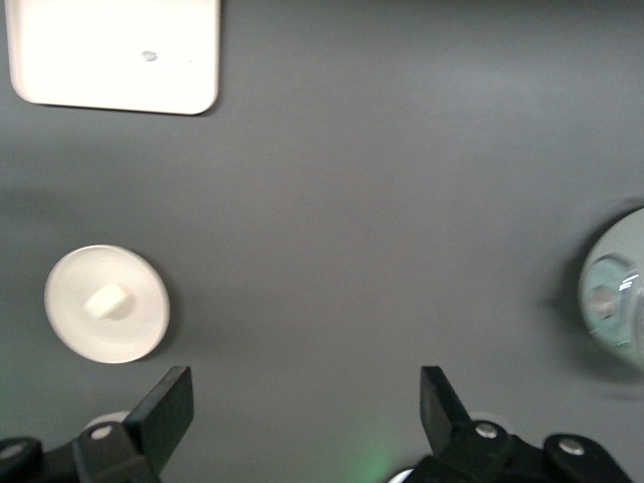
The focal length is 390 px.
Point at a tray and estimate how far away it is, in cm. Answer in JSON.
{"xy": [115, 49], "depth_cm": 57.0}
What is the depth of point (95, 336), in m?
0.645
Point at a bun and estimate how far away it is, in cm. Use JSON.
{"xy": [106, 300], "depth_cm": 60.2}
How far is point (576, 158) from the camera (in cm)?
56.5
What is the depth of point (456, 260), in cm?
60.2
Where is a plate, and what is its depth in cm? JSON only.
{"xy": [140, 328], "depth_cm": 63.6}
